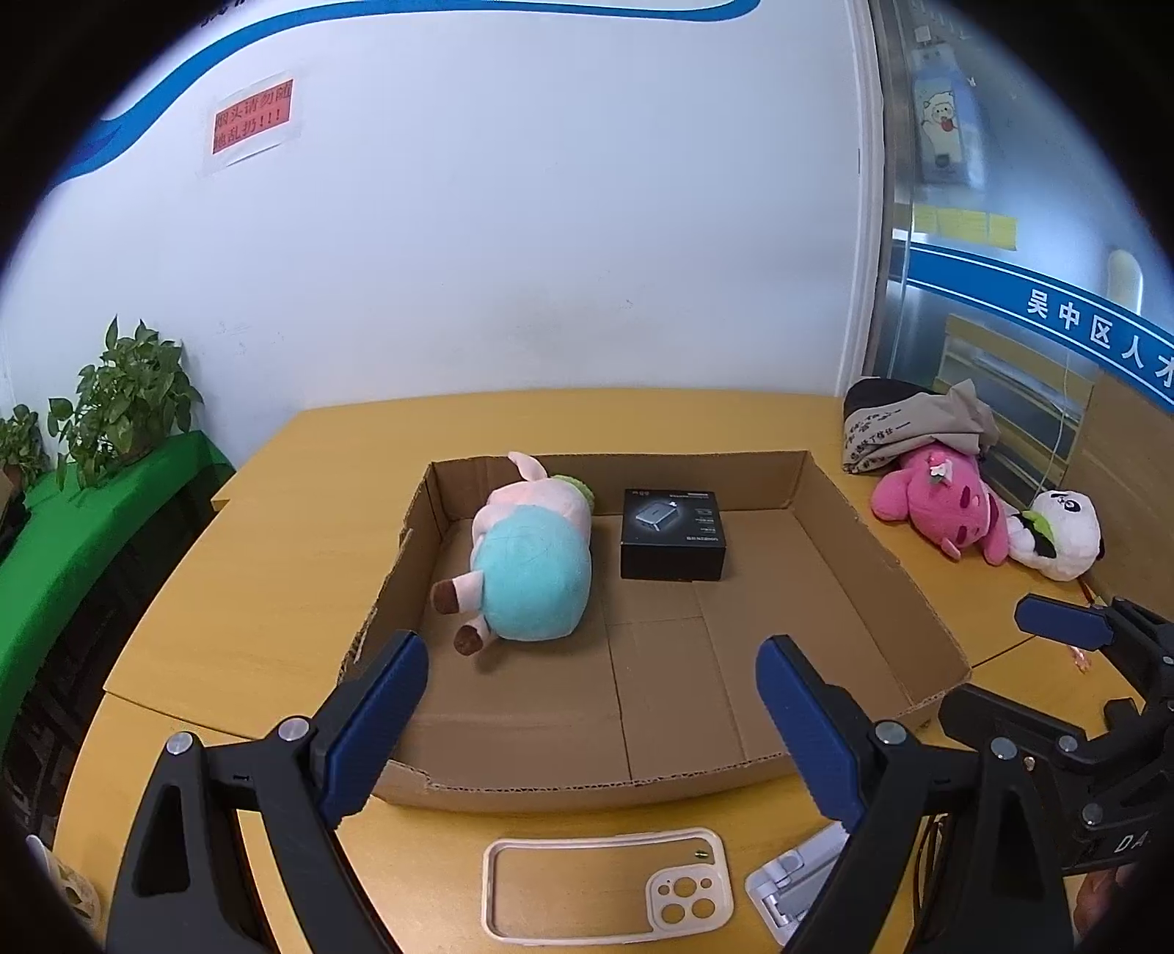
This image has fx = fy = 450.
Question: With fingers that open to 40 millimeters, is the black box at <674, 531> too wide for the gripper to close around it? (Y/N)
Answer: Y.

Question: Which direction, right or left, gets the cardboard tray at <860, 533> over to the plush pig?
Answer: Left.

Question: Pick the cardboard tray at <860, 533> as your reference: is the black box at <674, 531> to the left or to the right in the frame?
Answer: Left.

